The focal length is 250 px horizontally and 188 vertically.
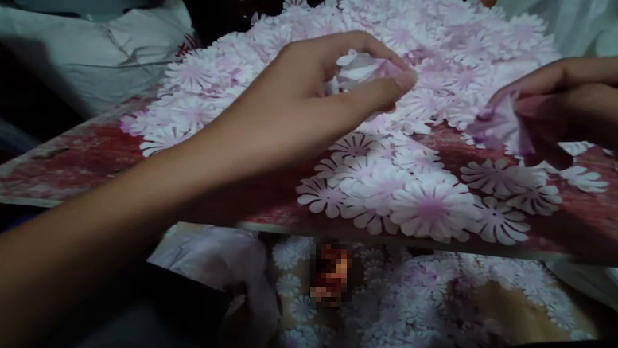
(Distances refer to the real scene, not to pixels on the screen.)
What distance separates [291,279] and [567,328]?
24.29 inches

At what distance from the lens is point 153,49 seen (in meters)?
0.462

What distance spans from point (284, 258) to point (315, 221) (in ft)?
1.598

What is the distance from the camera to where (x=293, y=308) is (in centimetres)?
54.9

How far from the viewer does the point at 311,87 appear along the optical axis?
4.63 inches

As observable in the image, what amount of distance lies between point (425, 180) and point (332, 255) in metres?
0.498

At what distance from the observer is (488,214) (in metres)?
0.188

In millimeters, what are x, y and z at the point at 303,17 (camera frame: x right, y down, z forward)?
(-7, -337, 410)

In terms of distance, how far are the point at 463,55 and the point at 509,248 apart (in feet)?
1.105

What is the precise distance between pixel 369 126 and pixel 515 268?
64.7cm

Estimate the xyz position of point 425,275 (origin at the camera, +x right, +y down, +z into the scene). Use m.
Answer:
(0.272, 0.311, 0.551)

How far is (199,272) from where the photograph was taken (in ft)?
1.989

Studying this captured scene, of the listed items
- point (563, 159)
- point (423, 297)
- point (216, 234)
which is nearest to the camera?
point (563, 159)

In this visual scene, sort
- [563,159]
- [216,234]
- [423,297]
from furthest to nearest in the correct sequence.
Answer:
[216,234], [423,297], [563,159]

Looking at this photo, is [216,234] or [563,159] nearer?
[563,159]

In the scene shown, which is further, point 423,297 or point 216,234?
point 216,234

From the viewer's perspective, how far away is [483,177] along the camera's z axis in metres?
0.226

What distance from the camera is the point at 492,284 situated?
0.548 metres

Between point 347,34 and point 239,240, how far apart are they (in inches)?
23.56

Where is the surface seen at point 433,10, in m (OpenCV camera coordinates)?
(0.200, -0.344, 0.377)

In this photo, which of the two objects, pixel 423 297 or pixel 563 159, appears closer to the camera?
pixel 563 159

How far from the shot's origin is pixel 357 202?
20.8 centimetres

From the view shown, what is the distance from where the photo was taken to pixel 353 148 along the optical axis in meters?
0.271
